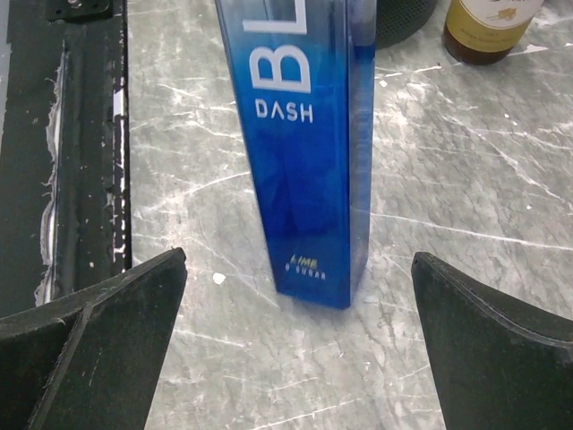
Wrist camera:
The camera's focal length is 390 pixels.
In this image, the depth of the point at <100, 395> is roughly 9.5 centimeters.
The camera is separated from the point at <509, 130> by 35.1 centimeters.
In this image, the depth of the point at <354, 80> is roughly 18.5 centimeters.
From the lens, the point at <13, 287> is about 33.8 centimeters away.
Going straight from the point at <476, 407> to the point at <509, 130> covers 33.5 centimeters.
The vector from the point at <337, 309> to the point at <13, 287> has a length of 27.1 centimeters.
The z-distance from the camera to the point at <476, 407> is 8.9 centimeters.
